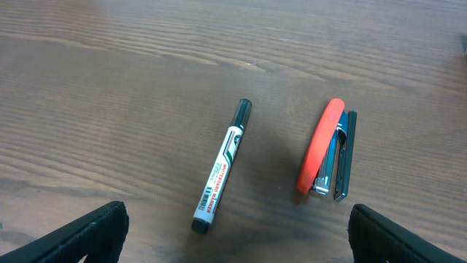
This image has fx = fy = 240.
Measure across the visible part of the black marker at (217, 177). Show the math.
Actual span ≈ 13.8 cm
Endpoints: (198, 232), (245, 99)
Span in pixels = √((245 − 198)² + (232 − 99)²) = 141 px
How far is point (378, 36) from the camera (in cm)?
33.2
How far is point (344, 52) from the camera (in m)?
0.314
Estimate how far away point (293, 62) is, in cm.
30.3
